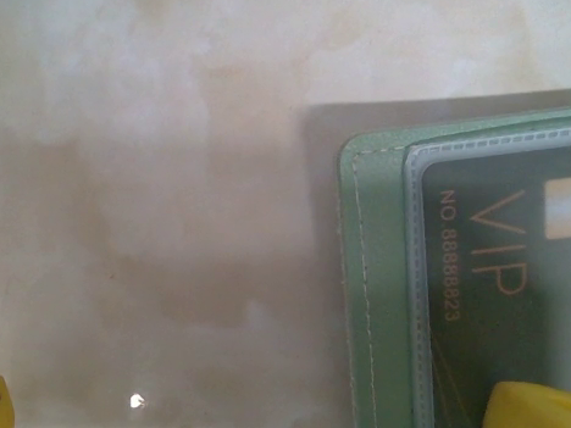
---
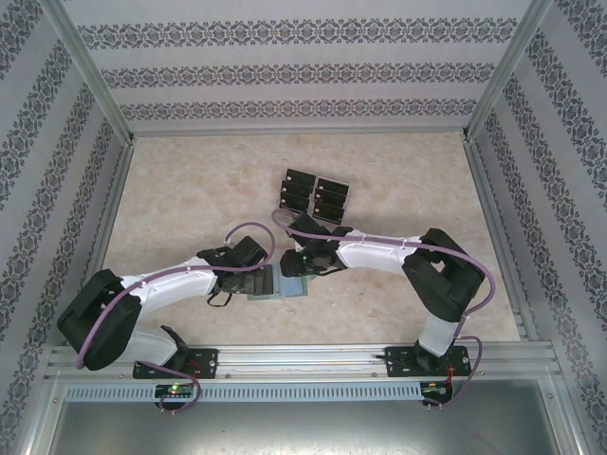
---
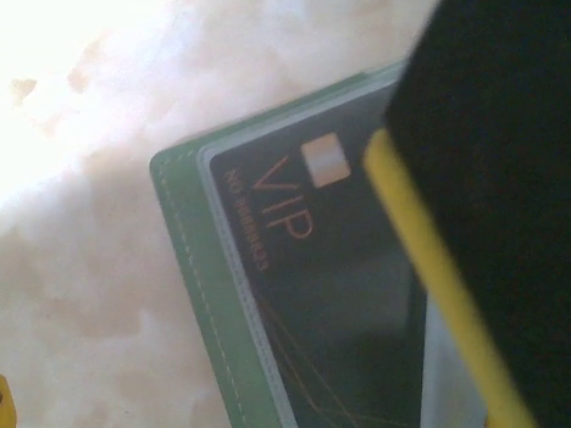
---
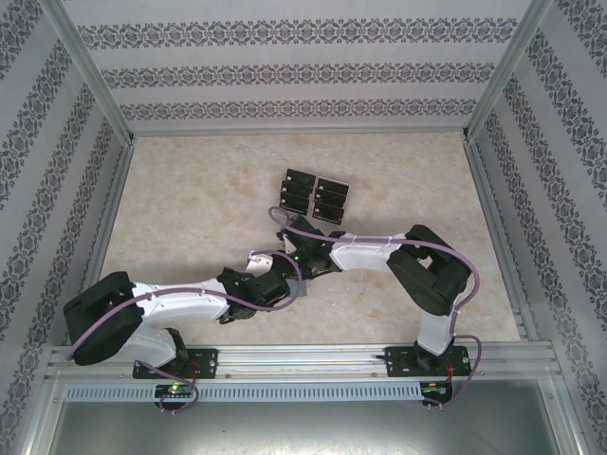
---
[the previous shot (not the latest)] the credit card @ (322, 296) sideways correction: right 16 mm
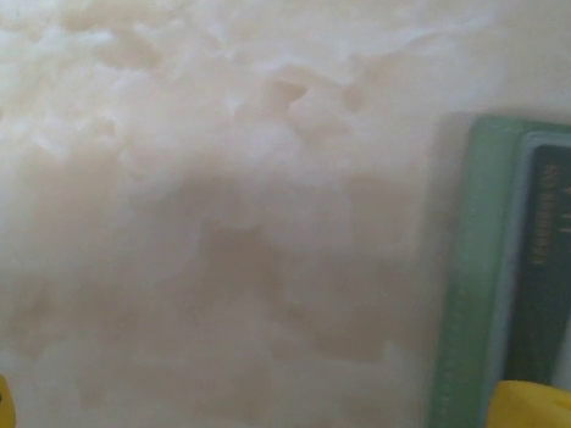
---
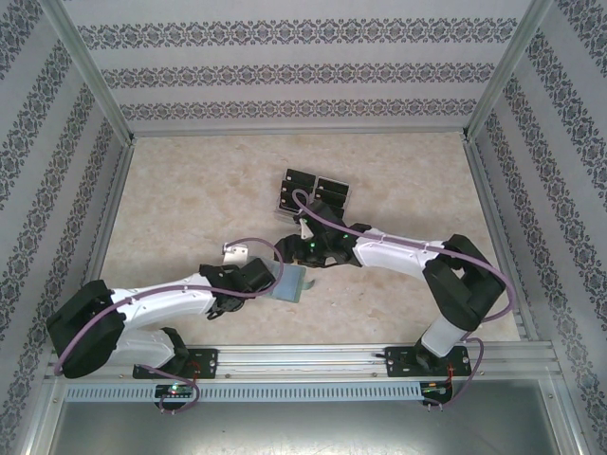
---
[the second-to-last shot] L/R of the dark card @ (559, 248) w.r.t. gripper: right
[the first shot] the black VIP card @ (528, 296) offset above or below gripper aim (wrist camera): up 21 mm
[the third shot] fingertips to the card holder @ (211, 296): left 9 mm, up 7 mm, forward 26 mm
